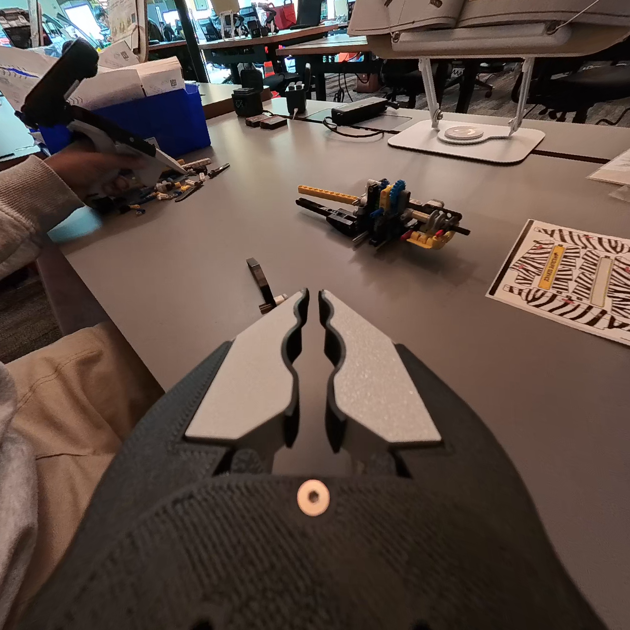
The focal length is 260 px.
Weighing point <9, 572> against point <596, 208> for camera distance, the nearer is point <9, 572>.
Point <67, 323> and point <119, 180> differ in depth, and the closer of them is point <119, 180>.
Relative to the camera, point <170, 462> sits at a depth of 59 millimeters.
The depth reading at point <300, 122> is 653 millimeters.
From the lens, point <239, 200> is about 397 millimeters away.
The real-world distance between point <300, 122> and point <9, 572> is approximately 808 millimeters.
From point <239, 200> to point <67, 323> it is 653 millimeters.
